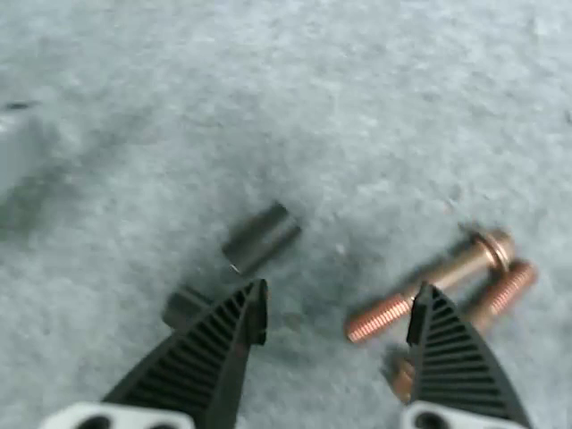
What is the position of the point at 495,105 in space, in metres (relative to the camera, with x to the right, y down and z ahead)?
(0.098, -0.054, 0.199)

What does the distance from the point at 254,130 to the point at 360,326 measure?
0.114m

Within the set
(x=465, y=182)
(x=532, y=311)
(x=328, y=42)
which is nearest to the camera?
(x=532, y=311)

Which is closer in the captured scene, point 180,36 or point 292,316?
point 292,316

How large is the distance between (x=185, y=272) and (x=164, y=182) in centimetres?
5.1

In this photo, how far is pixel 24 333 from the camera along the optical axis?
184 millimetres

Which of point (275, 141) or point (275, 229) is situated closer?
point (275, 229)

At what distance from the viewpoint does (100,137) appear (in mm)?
224

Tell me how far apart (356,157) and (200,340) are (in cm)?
12.9

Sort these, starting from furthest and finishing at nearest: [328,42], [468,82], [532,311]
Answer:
1. [328,42]
2. [468,82]
3. [532,311]

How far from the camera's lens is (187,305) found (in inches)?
6.49

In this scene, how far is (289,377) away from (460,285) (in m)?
0.078

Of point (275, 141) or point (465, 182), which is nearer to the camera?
point (465, 182)

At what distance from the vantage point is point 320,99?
8.45 inches

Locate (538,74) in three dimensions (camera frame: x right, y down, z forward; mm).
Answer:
(122, -71, 204)

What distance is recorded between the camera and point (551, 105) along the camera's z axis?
19.6 centimetres

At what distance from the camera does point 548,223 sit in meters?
0.172

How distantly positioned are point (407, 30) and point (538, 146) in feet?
0.312

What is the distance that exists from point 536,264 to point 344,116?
0.364 ft

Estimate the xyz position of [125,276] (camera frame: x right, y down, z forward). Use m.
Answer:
(-0.079, 0.029, 0.188)

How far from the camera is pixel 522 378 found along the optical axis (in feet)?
0.492

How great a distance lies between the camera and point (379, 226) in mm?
181

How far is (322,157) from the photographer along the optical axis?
0.655 feet
